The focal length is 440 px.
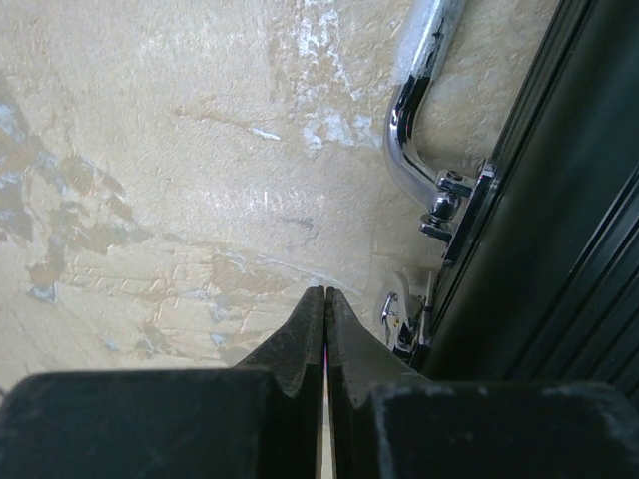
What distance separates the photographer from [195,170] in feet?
0.595

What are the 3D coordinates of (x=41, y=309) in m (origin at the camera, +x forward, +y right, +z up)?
(0.257, -0.164, -0.042)

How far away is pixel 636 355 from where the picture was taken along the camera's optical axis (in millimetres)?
87

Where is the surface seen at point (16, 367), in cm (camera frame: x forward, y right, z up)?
(29.6, -20.6, -8.7)

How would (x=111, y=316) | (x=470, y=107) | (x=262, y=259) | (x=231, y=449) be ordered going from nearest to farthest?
(x=231, y=449) < (x=470, y=107) < (x=262, y=259) < (x=111, y=316)

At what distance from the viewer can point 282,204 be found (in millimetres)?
176

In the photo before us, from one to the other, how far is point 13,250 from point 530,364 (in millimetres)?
262

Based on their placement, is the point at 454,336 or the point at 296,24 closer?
the point at 454,336

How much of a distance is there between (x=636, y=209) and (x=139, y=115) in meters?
0.171

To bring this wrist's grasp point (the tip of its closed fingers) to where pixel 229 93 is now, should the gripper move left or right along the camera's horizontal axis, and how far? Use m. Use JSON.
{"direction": "left", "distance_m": 0.035}

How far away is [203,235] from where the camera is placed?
19.5 centimetres

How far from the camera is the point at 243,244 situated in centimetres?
19.1

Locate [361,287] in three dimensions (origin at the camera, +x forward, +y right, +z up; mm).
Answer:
(182, 18, -20)

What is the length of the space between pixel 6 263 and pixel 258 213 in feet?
0.552

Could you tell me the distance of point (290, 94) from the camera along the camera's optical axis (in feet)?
0.508

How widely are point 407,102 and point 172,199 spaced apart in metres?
0.111

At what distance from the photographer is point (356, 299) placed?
7.27 inches

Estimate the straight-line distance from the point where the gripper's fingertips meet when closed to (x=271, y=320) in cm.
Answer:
6.3

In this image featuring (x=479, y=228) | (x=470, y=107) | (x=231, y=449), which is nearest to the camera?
(x=231, y=449)

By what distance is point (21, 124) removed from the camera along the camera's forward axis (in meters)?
0.199

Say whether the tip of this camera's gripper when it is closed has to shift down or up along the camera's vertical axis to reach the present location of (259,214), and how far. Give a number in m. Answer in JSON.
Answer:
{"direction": "up", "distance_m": 0.039}

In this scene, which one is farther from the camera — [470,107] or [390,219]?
[390,219]

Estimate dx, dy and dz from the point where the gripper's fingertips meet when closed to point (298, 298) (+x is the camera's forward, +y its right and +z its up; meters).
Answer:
(0.047, -0.011, 0.002)

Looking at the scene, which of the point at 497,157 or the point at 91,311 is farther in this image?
the point at 91,311

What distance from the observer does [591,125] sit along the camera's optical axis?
77mm

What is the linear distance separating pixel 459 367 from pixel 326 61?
0.345ft

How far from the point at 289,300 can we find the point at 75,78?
129 millimetres
